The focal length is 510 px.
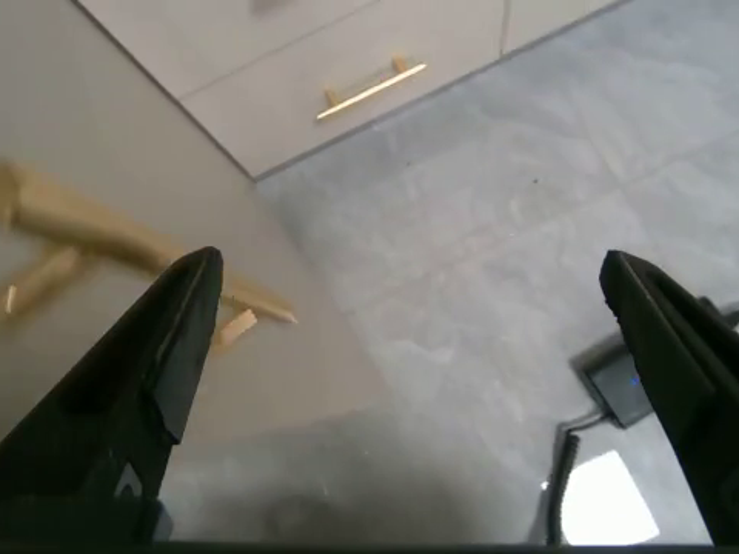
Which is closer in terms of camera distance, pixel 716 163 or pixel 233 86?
pixel 233 86

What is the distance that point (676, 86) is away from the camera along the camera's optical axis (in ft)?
2.586

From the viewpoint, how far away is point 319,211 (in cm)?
84.6

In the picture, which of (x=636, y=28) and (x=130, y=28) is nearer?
(x=130, y=28)

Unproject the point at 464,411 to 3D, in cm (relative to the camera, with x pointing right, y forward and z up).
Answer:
(14.0, 74.3, -19.9)

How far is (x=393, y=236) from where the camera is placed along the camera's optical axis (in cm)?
82.4

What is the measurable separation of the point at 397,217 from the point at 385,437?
0.347m

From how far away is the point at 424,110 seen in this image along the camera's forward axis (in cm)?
84.3

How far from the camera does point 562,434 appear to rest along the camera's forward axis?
0.710 metres

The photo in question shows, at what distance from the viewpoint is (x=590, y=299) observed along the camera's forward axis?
749mm

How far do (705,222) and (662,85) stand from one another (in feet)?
0.763

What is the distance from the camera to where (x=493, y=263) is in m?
0.788

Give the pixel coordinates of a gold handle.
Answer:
(105, 239)

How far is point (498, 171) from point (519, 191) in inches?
1.91

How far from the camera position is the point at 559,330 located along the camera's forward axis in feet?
2.432

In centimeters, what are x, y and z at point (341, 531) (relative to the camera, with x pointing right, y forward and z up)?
(-4.2, 73.6, -37.3)

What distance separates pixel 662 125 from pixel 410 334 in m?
0.518
